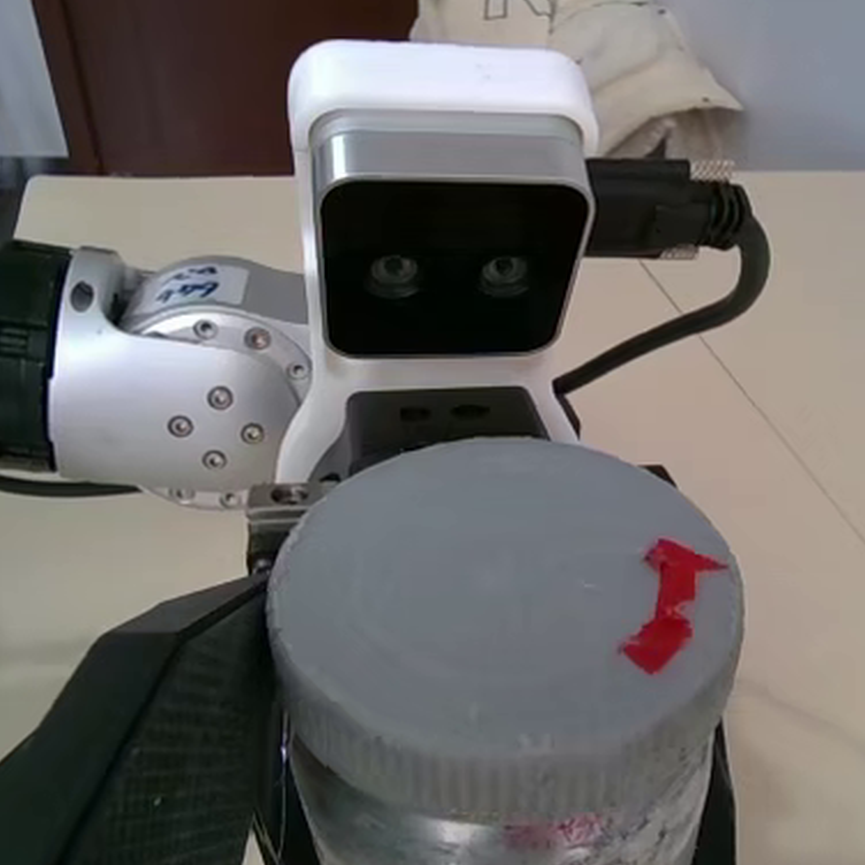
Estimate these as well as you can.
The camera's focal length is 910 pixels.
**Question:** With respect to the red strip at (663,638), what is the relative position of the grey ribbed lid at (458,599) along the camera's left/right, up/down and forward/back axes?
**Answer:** Left: 0.019 m; up: 0.003 m; forward: 0.003 m

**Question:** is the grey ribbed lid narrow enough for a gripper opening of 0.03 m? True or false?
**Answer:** False

